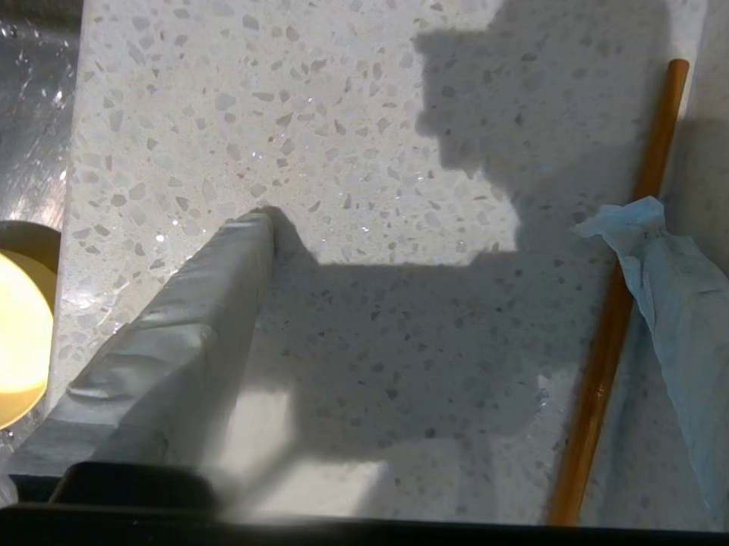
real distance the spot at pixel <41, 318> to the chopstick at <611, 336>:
358 mm
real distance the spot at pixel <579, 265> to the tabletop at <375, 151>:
66 mm
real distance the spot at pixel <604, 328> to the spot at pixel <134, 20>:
151 mm
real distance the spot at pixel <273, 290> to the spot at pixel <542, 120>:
89 mm
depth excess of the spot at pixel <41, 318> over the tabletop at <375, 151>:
214 mm
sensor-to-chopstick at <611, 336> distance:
134 mm
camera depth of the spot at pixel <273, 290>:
138 mm
